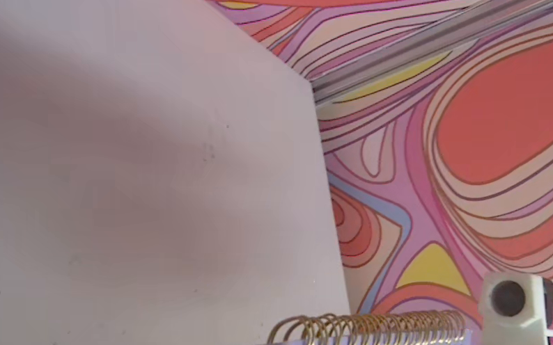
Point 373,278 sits 76.2 cm from the camera.
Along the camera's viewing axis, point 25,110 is 34.0 cm out.
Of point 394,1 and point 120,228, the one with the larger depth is point 394,1.
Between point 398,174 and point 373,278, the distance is 16.6 cm.
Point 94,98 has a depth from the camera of 39.7 cm.
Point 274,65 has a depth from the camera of 72.2 cm.
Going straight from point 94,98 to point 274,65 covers 36.6 cm.
